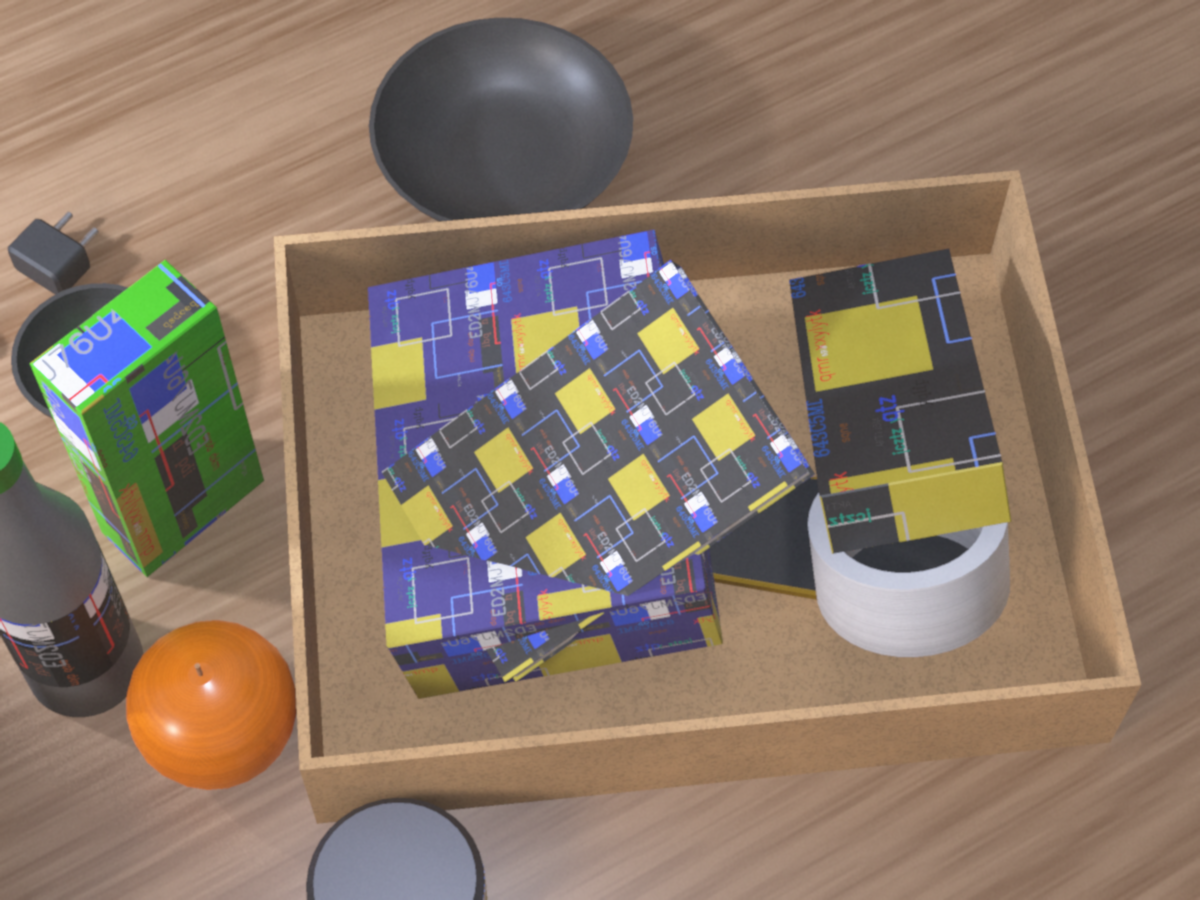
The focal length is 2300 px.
Q: Verify: the book at (605, 456) has smaller depth from the camera than the charger at (51, 254).
A: Yes.
Q: Depth check: is the box at (152, 416) in front of the spot at pixel (503, 33) from the camera's point of view?
A: Yes.
Q: I'd like the distance from the camera to the spot at pixel (682, 311). I need it in cm. Digits only.
A: 109.1
Q: From where this photo was taken, how far away is the spot at pixel (895, 216), in cm? Digits only.
A: 125.3
